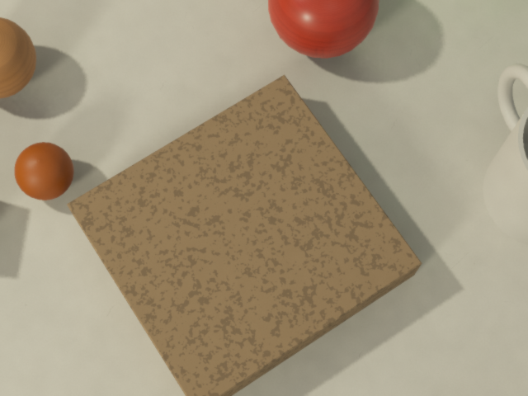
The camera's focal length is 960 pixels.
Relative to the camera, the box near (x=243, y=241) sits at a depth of 24.6 inches.
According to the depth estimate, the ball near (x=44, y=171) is 25.0 inches from the camera.
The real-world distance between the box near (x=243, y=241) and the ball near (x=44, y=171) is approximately 5.5 inches.
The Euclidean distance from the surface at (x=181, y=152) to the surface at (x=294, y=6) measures 4.9 inches.
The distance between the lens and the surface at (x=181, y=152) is 25.4 inches.
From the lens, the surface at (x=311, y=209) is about 24.9 inches away.
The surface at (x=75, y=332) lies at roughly 25.2 inches from the camera.
